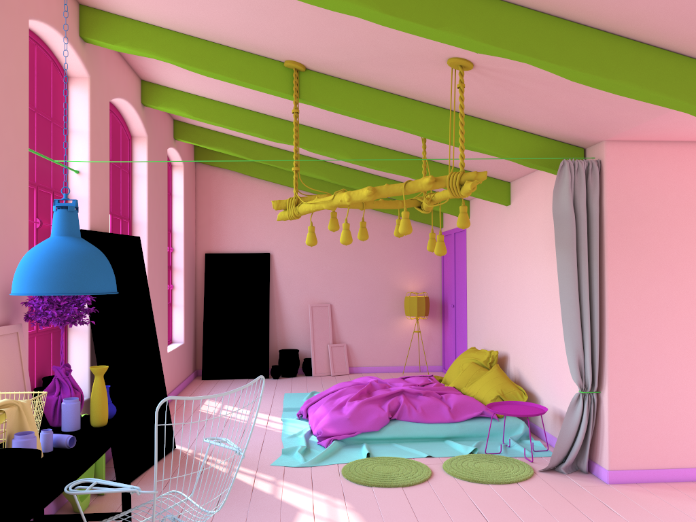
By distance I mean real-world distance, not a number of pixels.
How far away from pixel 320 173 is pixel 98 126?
3982mm

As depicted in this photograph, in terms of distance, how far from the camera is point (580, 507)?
462 centimetres

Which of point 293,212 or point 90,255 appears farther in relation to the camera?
point 293,212

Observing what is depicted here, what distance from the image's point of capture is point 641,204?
5187 millimetres

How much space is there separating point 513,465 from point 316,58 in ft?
13.2

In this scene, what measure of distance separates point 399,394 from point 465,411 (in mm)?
748

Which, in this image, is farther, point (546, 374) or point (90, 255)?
point (546, 374)

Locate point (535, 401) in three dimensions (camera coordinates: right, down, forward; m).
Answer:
(2.09, 1.49, 6.73)

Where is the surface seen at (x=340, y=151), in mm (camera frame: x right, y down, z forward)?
(-95, -1421, 7336)

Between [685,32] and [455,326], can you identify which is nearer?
[685,32]

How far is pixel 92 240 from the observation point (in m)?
5.34

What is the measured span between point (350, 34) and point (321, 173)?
190 inches

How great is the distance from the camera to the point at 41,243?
3136mm

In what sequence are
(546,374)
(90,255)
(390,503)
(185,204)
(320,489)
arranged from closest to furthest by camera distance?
1. (90,255)
2. (390,503)
3. (320,489)
4. (546,374)
5. (185,204)

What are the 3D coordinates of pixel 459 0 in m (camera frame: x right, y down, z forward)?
(0.62, -1.49, 3.35)

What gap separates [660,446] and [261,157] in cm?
643

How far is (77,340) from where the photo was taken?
213 inches

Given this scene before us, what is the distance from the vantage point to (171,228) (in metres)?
9.75

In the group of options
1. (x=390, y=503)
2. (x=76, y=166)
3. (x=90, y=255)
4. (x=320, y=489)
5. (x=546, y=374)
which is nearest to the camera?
(x=90, y=255)

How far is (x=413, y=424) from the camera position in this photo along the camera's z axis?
6486mm

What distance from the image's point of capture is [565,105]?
15.2 feet

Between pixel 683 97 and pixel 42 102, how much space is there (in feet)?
15.4

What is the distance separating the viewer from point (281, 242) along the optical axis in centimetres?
1094
